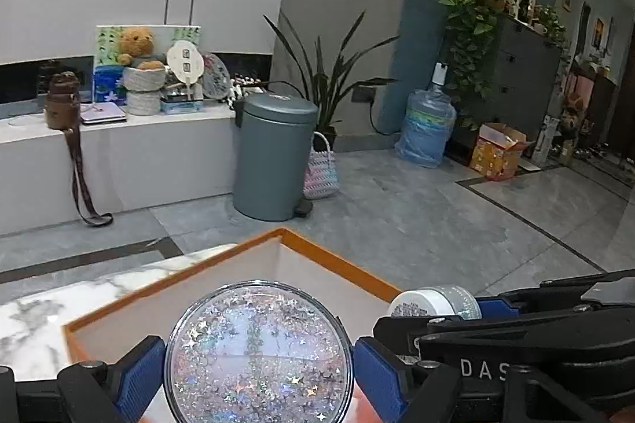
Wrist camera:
If the round glitter disc and the jar were both pushed rightward across the camera's view, which of the round glitter disc or the jar would be in the lead?
The jar
From the camera's view, would pushing the jar on its left side make it slide toward the round glitter disc?
No
If only the left half of the picture were kept, would the part of the orange-rimmed white box located at [123, 307] be cropped out?
No
